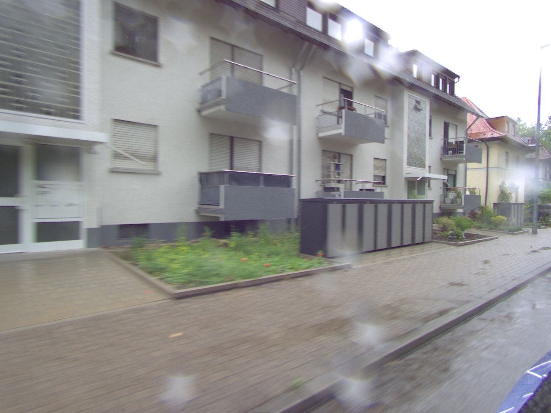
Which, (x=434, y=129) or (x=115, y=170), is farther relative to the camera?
(x=434, y=129)

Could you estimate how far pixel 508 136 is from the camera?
26786 millimetres

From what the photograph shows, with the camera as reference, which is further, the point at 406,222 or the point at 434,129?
the point at 434,129

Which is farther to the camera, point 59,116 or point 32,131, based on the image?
point 59,116

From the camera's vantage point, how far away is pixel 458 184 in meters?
22.4

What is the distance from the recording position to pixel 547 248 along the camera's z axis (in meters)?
11.3

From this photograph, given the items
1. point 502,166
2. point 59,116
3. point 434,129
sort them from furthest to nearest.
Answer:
point 502,166
point 434,129
point 59,116

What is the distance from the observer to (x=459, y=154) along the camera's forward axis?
782 inches

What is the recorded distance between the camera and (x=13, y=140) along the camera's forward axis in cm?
657

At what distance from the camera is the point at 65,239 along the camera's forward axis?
720cm

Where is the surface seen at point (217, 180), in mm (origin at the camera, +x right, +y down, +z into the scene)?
(-1595, -677, 9321)

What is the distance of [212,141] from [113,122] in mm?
2869

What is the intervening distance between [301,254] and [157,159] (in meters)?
4.58

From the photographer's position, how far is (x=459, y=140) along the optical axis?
66.3 feet

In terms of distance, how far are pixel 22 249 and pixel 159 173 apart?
3.57m

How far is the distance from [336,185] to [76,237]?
934cm

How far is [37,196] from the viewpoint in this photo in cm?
686

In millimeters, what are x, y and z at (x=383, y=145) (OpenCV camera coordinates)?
(5090, -2800, 16348)

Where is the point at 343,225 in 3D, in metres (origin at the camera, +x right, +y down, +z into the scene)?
(1.62, 0.43, 8.24)

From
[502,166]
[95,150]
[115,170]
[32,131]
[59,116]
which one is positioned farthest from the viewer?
[502,166]

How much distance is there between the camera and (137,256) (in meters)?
6.75

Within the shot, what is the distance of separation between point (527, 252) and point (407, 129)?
8.19m

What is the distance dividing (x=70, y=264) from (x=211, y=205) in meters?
3.80
